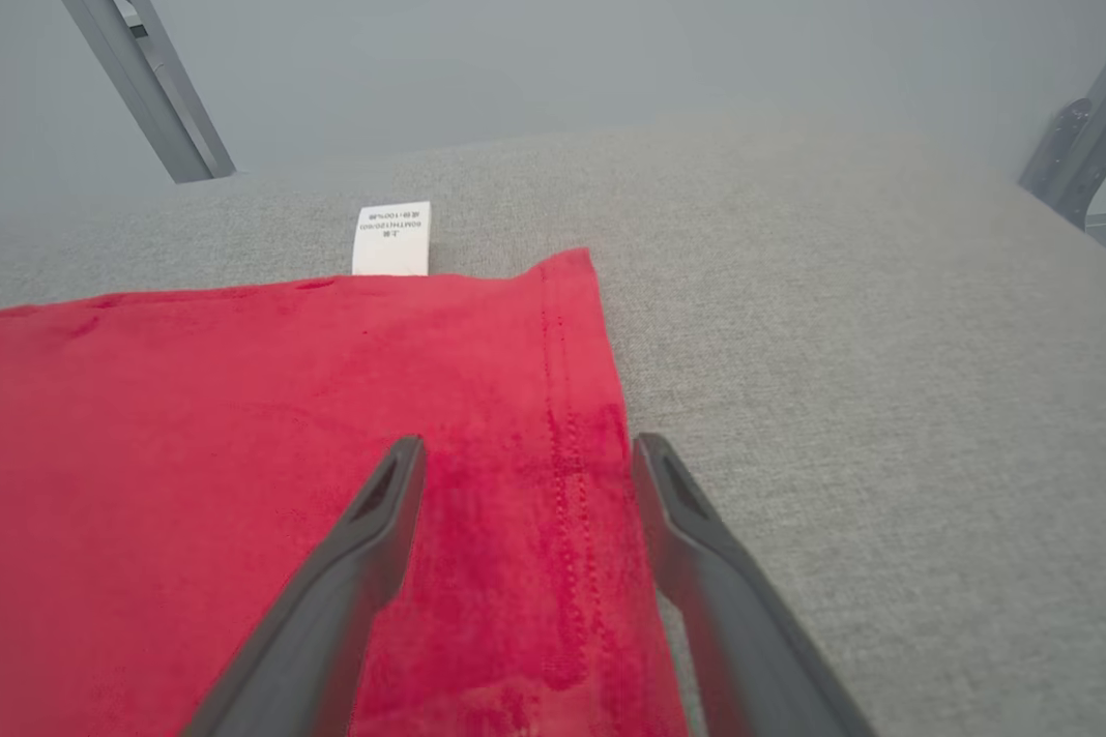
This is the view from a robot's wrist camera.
To grasp the small white tag, what opening width is needed?
2.5 cm
Which has more distance from the camera: the small white tag or the red cloth?
the small white tag
